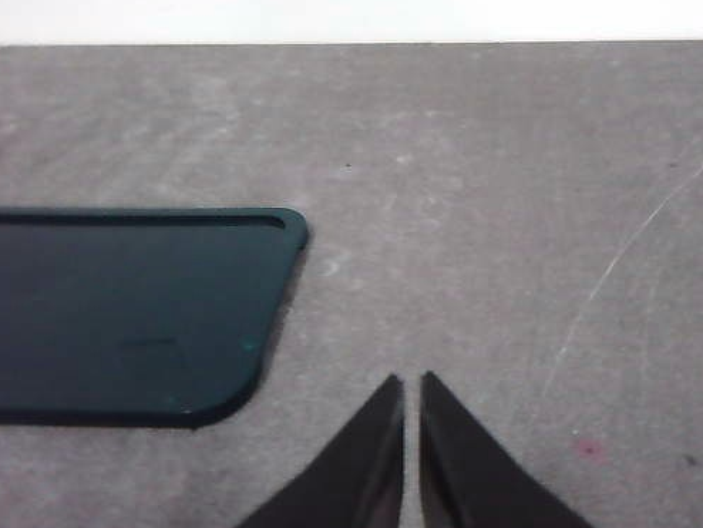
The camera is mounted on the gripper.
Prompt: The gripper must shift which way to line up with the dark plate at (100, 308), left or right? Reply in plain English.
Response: Should be left.

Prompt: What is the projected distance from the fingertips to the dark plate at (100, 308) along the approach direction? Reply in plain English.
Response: The dark plate at (100, 308): 7 inches.

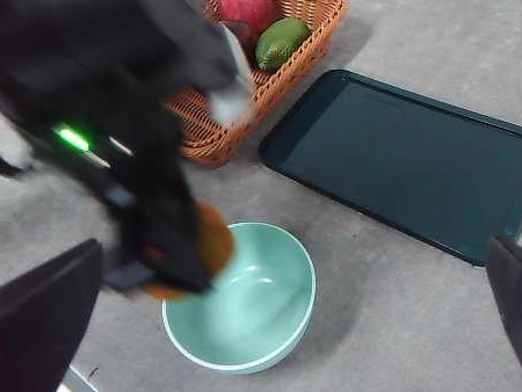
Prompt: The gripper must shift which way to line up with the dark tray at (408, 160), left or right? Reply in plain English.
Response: Should be right.

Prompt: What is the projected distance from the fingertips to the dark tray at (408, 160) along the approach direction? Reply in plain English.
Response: The dark tray at (408, 160): 15 inches.

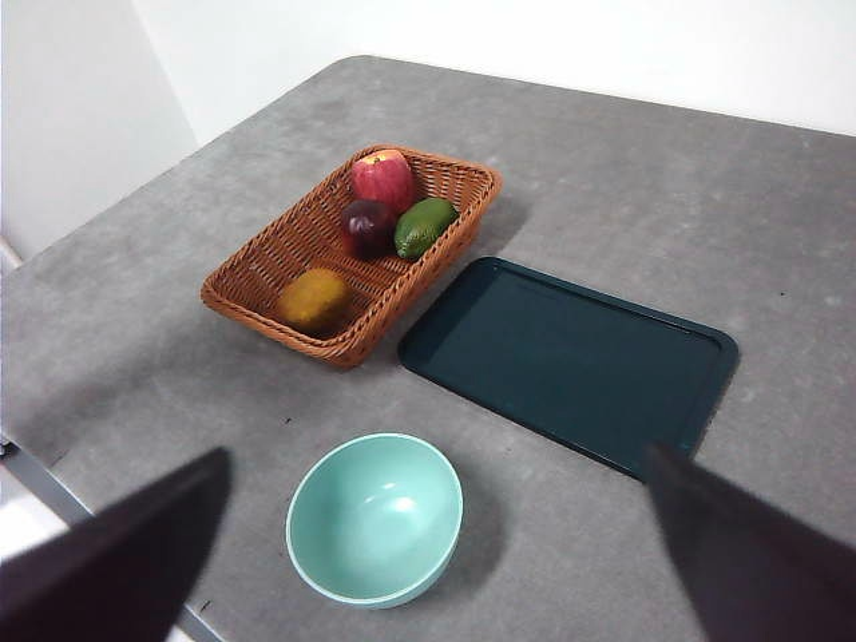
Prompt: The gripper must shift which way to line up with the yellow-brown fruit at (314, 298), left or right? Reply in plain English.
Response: Should be left.

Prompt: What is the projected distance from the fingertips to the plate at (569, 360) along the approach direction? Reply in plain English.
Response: The plate at (569, 360): 15 inches.

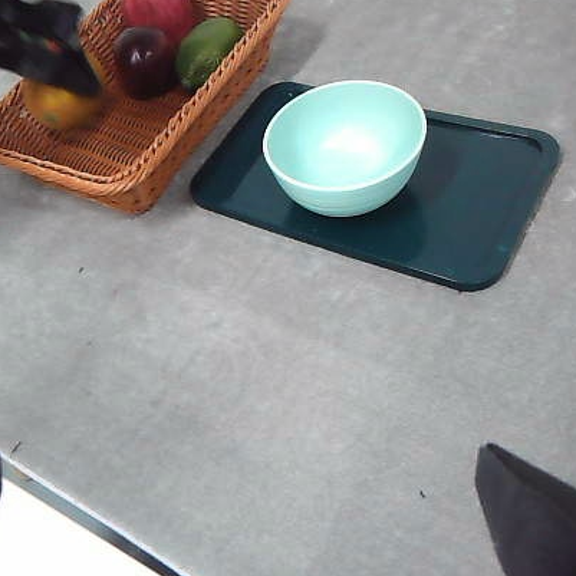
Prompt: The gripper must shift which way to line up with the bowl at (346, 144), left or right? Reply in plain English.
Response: Should be right.

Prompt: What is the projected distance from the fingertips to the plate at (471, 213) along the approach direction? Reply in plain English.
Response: The plate at (471, 213): 15 inches.

